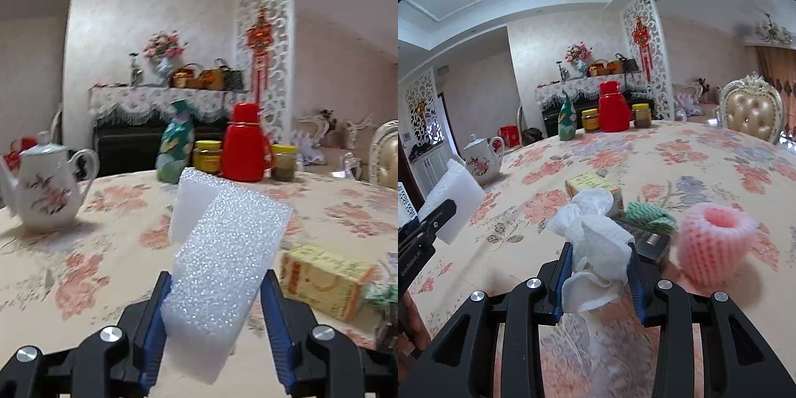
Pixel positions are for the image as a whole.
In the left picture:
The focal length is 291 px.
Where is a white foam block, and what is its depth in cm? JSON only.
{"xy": [226, 257], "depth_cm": 11.2}
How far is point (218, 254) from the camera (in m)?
0.113
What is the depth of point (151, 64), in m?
2.523
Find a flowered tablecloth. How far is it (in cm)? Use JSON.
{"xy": [31, 275], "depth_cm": 31.5}
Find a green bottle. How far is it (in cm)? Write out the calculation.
Position in the image: (175, 143)
Edges: (161, 138), (193, 146)
Span in the image = sqrt((193 - 161)^2 + (146 - 138)^2) = 33 px
Real span: about 9.4 cm
Depth = focal length * real span / span in the image = 291 * 9.4 / 33 = 82.9 cm
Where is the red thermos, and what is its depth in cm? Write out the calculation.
Position in the image: (245, 143)
Edges: (223, 140), (268, 143)
Span in the image = sqrt((268 - 223)^2 + (143 - 140)^2) = 45 px
Real span: about 13.7 cm
Depth = focal length * real span / span in the image = 291 * 13.7 / 45 = 88.6 cm
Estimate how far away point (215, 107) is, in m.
2.677
